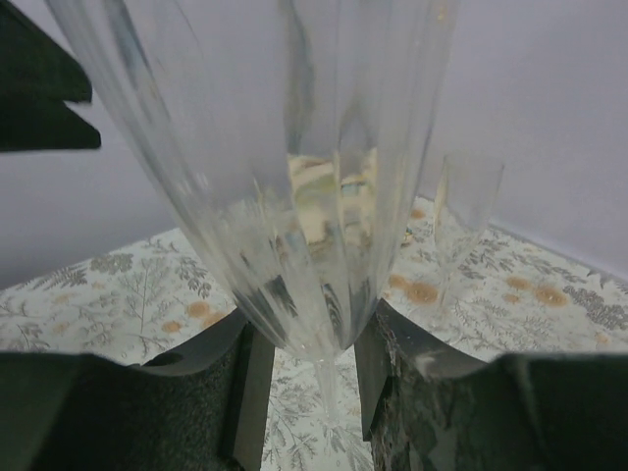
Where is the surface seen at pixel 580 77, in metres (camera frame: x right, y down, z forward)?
(0.354, -0.220, 0.512)

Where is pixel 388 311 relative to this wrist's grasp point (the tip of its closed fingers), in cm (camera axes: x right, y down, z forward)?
(2.1, 0.2, -4.1)

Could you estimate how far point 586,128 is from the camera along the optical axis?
0.53 meters

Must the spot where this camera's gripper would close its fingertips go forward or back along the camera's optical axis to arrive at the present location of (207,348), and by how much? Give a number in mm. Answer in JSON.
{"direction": "back", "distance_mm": 67}

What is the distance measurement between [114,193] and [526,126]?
65.3 cm

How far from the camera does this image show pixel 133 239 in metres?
0.66

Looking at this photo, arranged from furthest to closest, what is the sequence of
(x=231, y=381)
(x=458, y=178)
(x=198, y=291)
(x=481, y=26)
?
(x=481, y=26)
(x=198, y=291)
(x=458, y=178)
(x=231, y=381)

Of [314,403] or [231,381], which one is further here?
[314,403]

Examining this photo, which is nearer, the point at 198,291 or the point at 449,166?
the point at 449,166

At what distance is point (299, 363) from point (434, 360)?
14.25 inches

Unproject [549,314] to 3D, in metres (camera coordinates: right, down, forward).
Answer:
(0.293, 0.094, 0.480)

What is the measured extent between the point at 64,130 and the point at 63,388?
0.26 meters

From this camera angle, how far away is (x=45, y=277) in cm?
53.2

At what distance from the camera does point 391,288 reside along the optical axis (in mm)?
520

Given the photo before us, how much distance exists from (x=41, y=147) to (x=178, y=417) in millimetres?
246

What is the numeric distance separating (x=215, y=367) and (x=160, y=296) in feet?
1.55

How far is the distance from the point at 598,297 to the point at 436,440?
57.6 cm

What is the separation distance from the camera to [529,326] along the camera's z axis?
18.25 inches

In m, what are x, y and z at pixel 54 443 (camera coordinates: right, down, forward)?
(-0.021, 0.016, 0.031)

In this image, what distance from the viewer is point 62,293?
0.50 m

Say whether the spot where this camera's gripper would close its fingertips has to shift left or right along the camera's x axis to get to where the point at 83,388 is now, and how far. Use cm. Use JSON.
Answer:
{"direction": "left", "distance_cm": 2.0}

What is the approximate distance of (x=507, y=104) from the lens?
23.44 inches

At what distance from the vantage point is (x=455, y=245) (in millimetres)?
385

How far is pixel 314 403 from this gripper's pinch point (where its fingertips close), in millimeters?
265

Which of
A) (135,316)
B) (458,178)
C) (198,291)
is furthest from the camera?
(198,291)

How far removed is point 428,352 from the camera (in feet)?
0.26

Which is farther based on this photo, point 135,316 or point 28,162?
point 28,162
